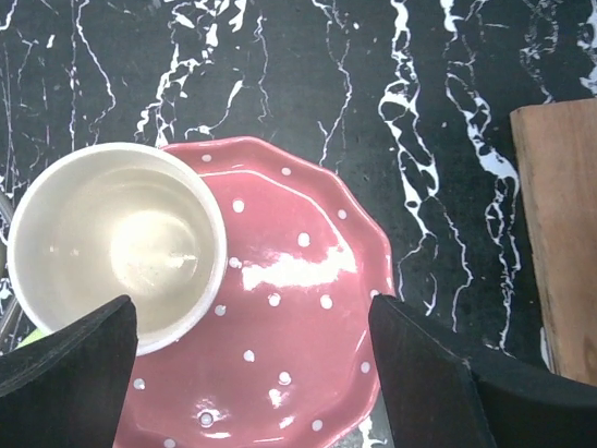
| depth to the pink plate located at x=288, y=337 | 11.0 inches. |
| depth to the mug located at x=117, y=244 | 10.2 inches. |
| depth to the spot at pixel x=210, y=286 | 6.9 inches. |
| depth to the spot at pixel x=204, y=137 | 11.5 inches. |
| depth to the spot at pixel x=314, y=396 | 10.9 inches. |
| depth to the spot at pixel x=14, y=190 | 10.6 inches. |
